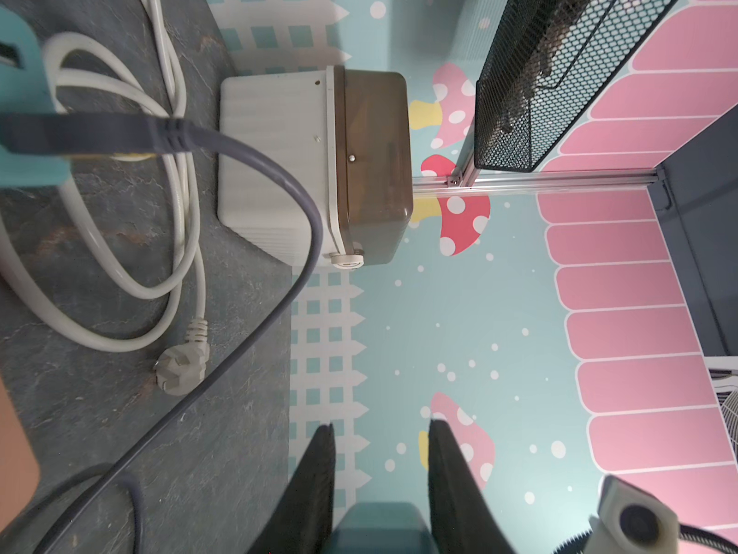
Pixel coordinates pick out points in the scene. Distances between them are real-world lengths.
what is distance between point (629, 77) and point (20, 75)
about 75.8 cm
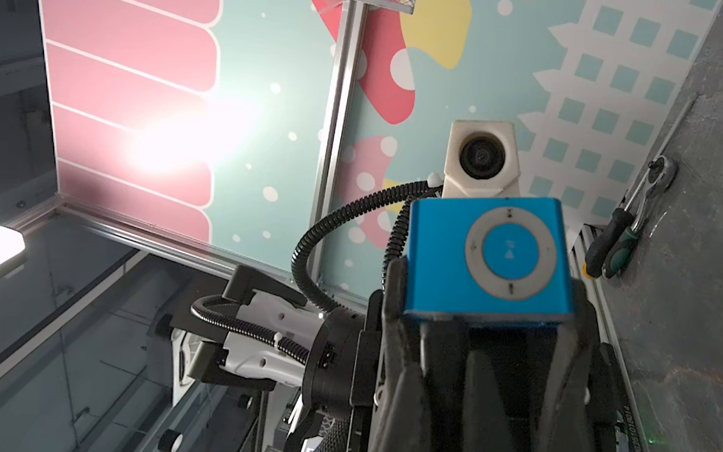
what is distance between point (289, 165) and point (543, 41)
about 44.2 cm
